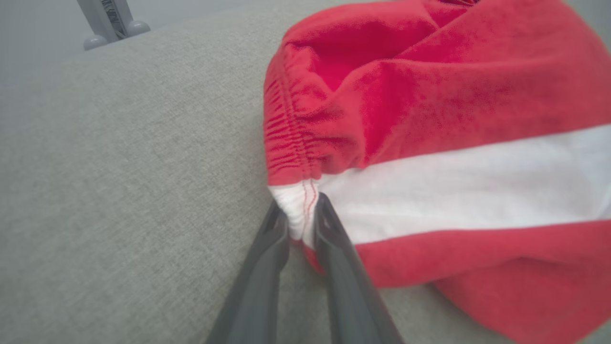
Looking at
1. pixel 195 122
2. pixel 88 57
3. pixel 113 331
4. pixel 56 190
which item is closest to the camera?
pixel 113 331

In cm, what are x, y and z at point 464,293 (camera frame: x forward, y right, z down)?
(9.4, 6.4, 4.5)

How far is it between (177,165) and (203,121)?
3.3cm

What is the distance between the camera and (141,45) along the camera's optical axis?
0.559ft

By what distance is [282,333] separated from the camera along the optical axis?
0.084 meters

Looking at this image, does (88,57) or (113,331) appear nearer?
(113,331)

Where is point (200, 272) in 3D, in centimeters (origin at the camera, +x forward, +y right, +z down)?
(9.1, -4.2, 3.5)

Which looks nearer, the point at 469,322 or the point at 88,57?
the point at 469,322

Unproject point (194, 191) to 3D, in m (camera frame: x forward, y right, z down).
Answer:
(0.108, -0.052, 0.004)

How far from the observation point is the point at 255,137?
0.432ft

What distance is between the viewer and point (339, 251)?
72mm

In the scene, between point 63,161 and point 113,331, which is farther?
point 63,161

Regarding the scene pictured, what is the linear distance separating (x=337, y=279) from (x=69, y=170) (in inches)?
5.15

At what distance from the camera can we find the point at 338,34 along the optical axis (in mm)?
97

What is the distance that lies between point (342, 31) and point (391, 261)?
96 mm

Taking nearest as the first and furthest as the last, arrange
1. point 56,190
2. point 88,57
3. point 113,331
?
point 113,331 → point 56,190 → point 88,57

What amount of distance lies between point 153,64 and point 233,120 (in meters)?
0.082

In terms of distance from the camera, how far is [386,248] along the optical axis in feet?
0.310

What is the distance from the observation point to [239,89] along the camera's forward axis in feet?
0.500

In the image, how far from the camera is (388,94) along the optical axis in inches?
3.92

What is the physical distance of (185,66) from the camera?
0.525 ft

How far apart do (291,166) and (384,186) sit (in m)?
0.044

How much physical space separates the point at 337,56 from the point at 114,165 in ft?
0.383
